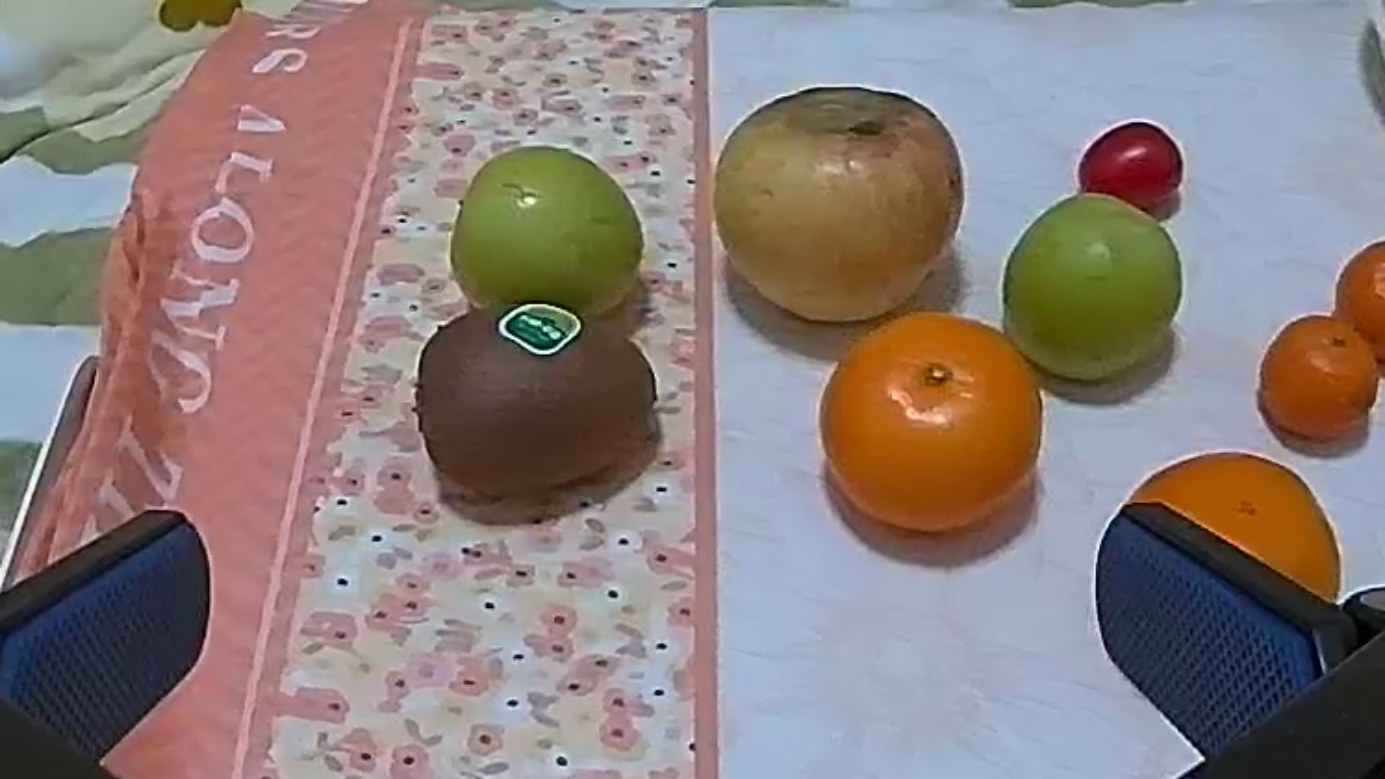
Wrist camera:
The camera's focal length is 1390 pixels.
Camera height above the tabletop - 30.9 centimeters
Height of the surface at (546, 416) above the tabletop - 3.0 centimeters
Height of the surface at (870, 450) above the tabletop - 3.1 centimeters
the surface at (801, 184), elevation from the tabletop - 5.4 centimeters
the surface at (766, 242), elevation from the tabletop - 3.8 centimeters
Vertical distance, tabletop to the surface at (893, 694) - 0.0 centimeters
